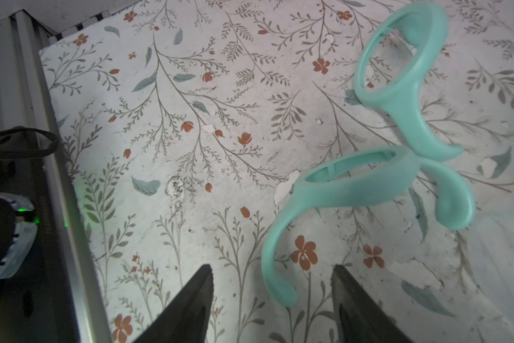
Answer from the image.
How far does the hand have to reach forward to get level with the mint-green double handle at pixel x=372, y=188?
~1.0 centimeters.
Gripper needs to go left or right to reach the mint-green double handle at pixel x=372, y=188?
Right.
